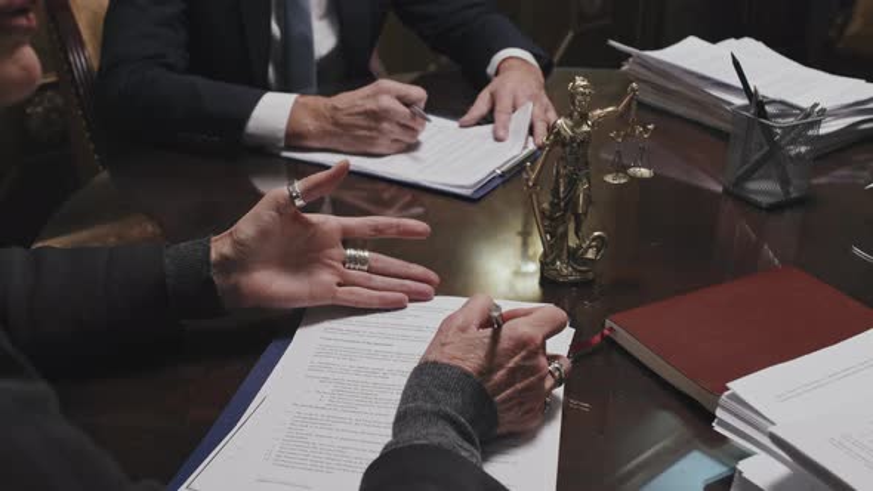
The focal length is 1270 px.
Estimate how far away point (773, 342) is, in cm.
108.0
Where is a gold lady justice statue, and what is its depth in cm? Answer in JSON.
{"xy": [574, 185], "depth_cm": 117.6}
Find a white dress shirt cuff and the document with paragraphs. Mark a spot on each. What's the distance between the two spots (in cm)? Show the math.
White dress shirt cuff: at (270, 120), depth ≈ 147.7 cm
Document with paragraphs: at (444, 156), depth ≈ 146.1 cm
Offset across the image ≈ 20.8 cm
Depth offset = 147.7 - 146.1 = 1.6 cm
Total distance = sqrt(offset across the image^2 + depth offset^2) = sqrt(20.8^2 + 1.6^2) = 20.9 cm
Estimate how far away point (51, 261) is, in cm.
117.0
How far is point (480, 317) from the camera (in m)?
1.07
